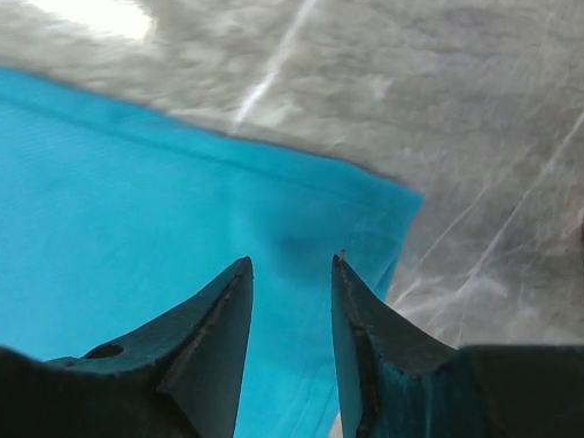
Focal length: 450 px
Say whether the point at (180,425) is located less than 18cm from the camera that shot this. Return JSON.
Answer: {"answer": true}
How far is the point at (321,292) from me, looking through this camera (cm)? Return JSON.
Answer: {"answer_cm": 18.7}
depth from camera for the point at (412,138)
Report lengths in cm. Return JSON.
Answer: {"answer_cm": 16.7}
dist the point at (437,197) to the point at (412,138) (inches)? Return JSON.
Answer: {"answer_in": 1.1}
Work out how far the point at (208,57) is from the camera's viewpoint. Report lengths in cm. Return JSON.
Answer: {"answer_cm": 15.1}
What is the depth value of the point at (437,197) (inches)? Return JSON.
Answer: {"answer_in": 7.0}
